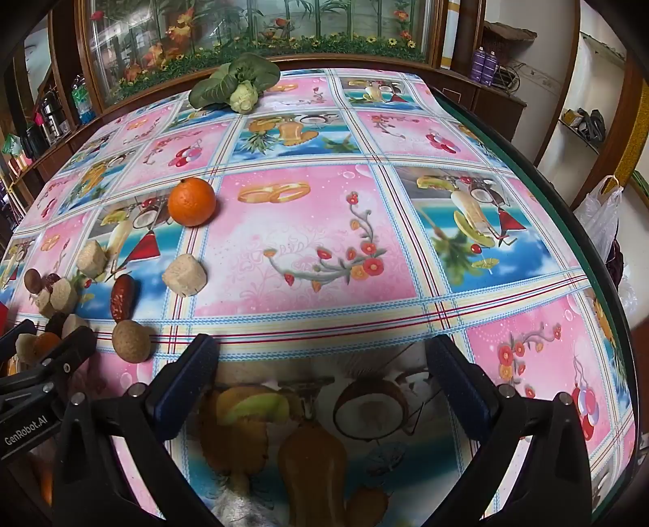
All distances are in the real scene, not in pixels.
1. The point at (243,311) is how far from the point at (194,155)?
7.7 inches
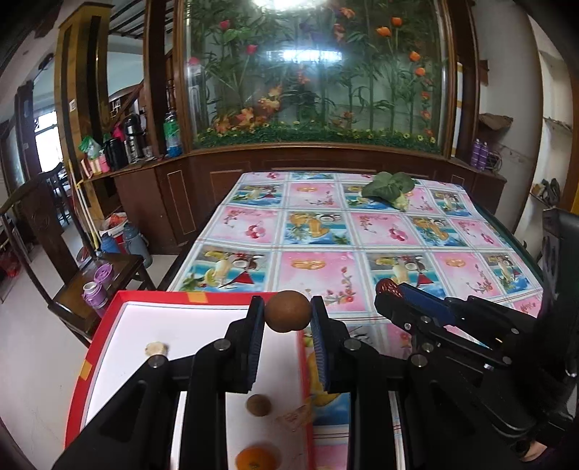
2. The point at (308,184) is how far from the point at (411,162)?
40.6 inches
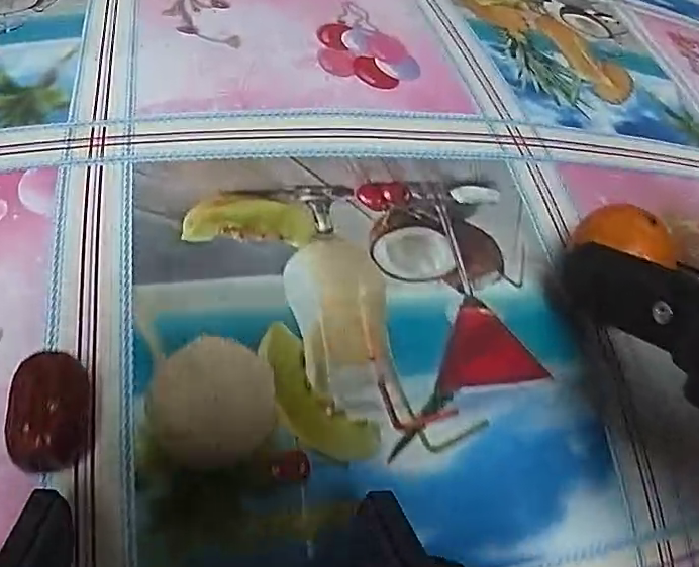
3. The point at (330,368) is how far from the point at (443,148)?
3.7 inches
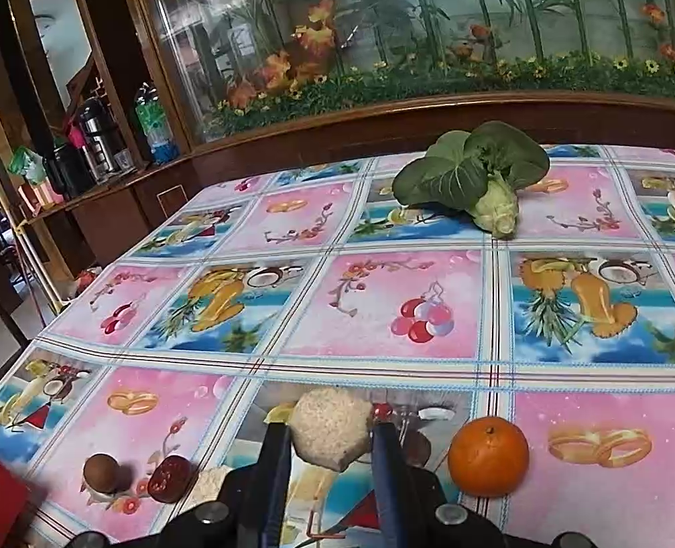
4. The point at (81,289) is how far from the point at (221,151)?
37.5 inches
